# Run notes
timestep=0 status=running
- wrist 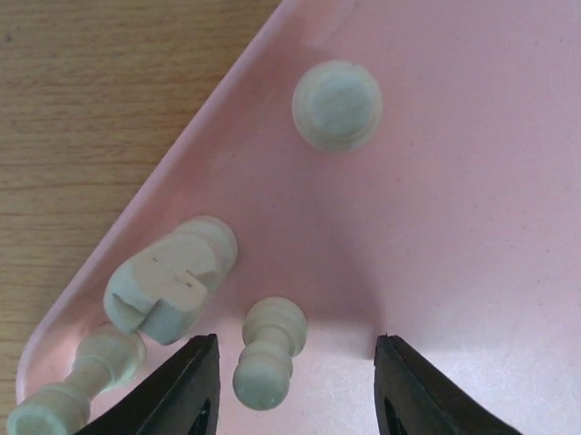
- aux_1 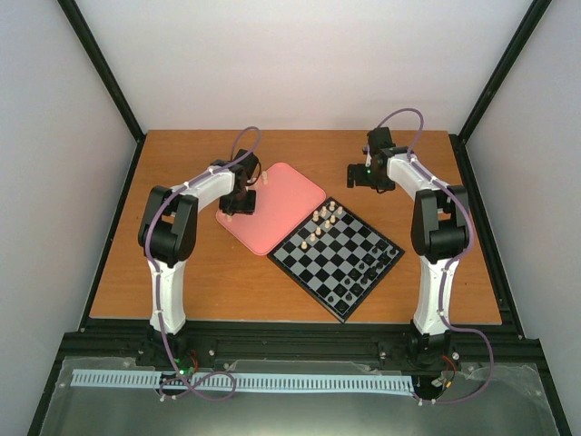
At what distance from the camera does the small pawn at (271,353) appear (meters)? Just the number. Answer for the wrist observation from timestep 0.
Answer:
0.080
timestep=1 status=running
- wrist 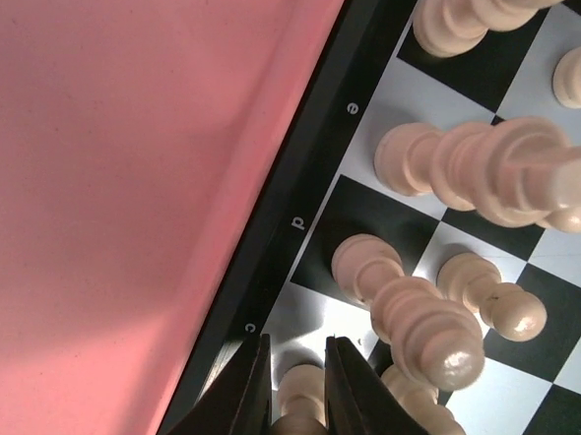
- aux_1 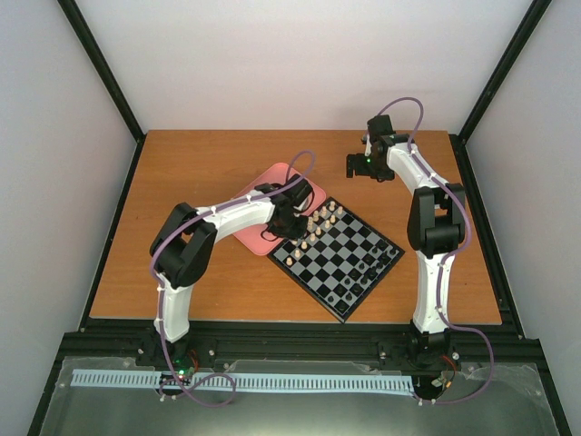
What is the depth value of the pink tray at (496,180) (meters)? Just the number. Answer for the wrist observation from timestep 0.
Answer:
0.088
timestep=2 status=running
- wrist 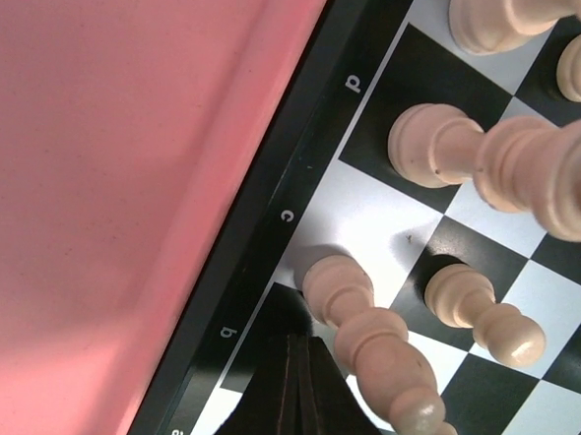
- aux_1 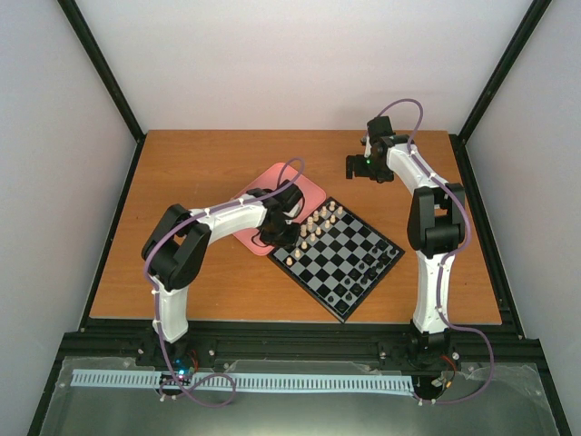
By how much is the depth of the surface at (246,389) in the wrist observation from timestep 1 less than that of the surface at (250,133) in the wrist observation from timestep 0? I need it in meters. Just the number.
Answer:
0.025
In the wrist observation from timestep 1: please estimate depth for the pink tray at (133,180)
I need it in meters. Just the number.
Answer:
0.104
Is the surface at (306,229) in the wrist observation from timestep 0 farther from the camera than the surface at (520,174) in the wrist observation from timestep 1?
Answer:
yes
